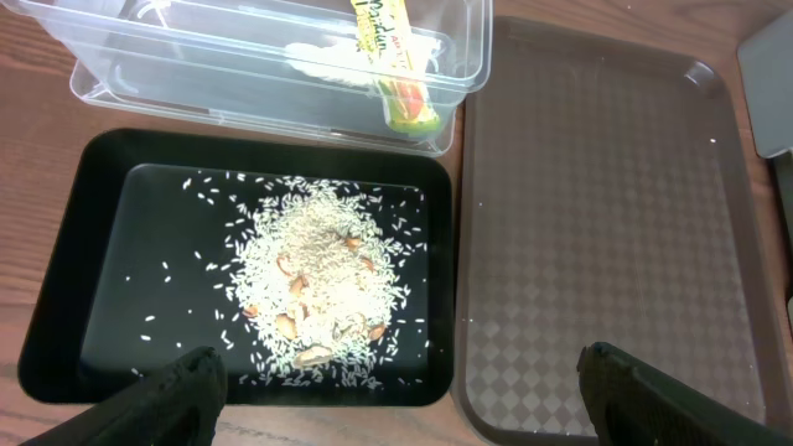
- How far to go forward till I'm level with the black tray @ 139,222? In mm, please.
= 207
- hmm, the black tray @ 139,222... left of my hand or right?
= left
